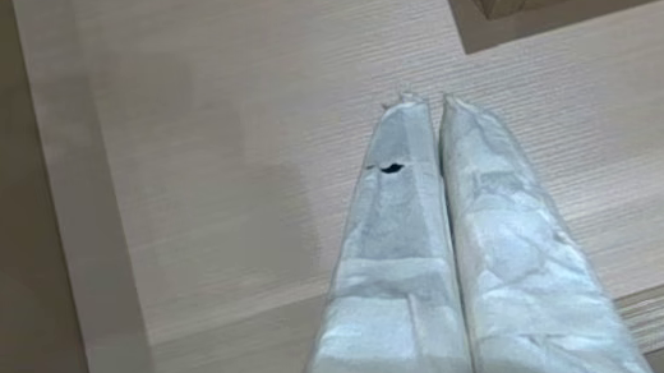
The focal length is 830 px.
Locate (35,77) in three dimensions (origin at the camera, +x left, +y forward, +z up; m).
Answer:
(0.157, 0.441, 0.058)

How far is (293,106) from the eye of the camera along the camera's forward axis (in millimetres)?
431

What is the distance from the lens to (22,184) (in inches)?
15.38

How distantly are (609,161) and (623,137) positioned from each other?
0.015m

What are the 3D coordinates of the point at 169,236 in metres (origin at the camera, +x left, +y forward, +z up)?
(0.082, 0.421, -0.025)

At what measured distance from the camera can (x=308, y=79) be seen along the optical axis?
1.424 ft

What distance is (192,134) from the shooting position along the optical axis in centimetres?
43.1

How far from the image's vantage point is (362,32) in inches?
17.20

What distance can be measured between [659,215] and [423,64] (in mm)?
142

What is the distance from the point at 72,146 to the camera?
0.433 m

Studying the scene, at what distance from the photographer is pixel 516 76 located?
42.6 centimetres

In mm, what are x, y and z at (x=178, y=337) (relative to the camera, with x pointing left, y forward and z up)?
(76, 411, -74)

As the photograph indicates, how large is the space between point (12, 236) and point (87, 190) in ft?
0.223

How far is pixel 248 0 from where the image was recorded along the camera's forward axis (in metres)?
0.445

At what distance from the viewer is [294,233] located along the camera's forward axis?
41.9 cm
